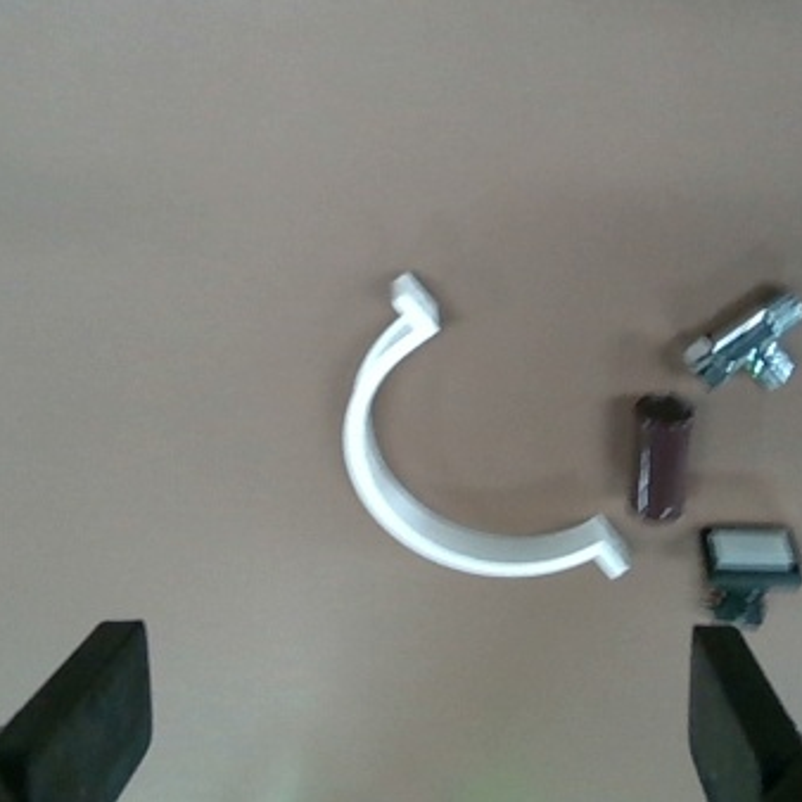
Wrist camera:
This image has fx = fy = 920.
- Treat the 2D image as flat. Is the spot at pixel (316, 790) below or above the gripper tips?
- The spot at pixel (316, 790) appears below the gripper tips in the 2D image.
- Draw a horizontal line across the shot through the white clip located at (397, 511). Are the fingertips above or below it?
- In the shot, the fingertips are below the white clip located at (397, 511).
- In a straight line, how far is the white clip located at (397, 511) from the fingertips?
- 32.6 centimeters away.
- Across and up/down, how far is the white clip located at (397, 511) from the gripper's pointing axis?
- It's 3.3 centimeters to the left and 6.3 centimeters down.
